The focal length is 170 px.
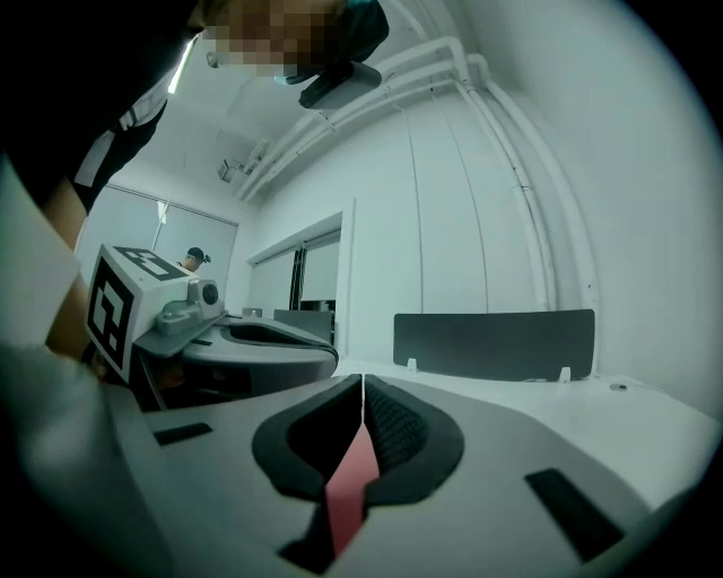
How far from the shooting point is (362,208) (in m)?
1.175

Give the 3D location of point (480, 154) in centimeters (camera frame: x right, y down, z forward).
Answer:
(67.9, -80.0, 72.5)

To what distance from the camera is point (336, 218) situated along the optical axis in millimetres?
1388

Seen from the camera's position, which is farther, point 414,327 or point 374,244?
point 374,244

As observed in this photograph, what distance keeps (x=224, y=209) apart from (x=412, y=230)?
116.12 inches

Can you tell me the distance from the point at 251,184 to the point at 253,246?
966 millimetres

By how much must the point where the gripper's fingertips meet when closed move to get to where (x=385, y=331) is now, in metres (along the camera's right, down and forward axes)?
(0.124, 0.180, 0.835)

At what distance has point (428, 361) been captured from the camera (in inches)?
26.53

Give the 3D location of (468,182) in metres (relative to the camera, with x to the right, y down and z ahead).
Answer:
(0.573, -0.600, 0.768)

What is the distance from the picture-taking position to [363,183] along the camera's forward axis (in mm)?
1210

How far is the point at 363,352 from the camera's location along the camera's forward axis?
100.4 centimetres

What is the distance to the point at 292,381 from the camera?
0.091 metres

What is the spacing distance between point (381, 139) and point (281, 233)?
1452 mm

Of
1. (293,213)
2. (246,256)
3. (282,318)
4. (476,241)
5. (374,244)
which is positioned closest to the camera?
(476,241)

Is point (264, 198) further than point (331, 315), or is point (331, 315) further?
point (264, 198)

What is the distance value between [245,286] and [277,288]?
0.966 metres

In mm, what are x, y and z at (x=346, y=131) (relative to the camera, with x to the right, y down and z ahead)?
(-208, -1764, 1481)

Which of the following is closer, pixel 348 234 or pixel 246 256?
pixel 348 234

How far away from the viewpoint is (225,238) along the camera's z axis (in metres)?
2.185

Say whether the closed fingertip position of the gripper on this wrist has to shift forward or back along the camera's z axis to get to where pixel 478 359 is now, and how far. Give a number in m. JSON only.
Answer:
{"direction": "forward", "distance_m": 0.457}

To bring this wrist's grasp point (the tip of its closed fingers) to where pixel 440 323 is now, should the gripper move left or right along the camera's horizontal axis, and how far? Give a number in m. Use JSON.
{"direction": "right", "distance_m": 0.319}

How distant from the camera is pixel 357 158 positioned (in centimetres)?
130.7

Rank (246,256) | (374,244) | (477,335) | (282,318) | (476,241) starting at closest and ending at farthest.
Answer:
(477,335), (476,241), (374,244), (282,318), (246,256)

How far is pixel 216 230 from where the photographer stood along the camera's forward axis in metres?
2.069

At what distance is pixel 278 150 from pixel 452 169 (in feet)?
6.414

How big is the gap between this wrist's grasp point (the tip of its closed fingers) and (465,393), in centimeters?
57.2

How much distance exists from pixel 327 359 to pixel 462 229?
36.09 inches
